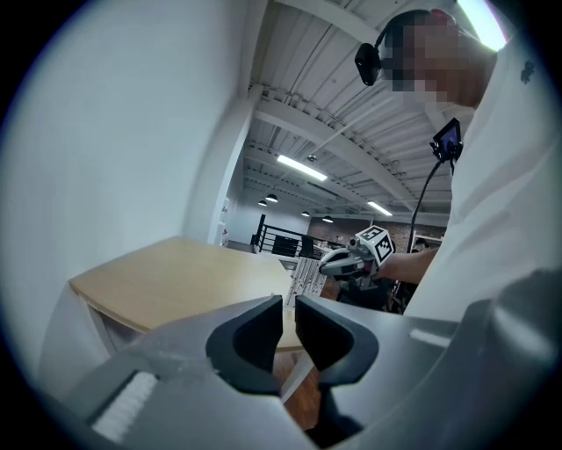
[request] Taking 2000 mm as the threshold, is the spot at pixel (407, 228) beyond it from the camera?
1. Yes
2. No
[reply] 1
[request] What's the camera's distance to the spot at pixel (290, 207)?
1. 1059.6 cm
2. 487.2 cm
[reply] 2
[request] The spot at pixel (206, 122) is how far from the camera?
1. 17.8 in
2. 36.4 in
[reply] 2
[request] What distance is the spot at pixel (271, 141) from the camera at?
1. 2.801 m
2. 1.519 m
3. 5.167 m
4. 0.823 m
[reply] 1
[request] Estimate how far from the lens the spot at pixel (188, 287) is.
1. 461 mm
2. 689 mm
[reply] 1
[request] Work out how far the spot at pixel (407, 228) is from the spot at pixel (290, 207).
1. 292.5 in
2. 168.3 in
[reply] 2
